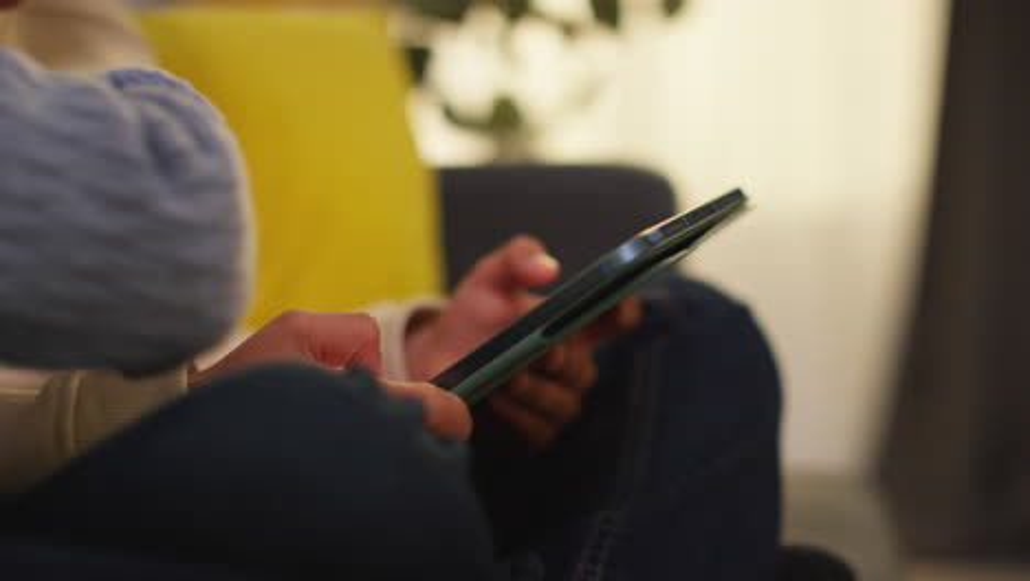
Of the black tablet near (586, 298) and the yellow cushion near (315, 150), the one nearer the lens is the black tablet.
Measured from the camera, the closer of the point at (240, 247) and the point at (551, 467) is the point at (240, 247).
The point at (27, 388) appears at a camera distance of 35 inches.
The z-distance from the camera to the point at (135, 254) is 31 inches.
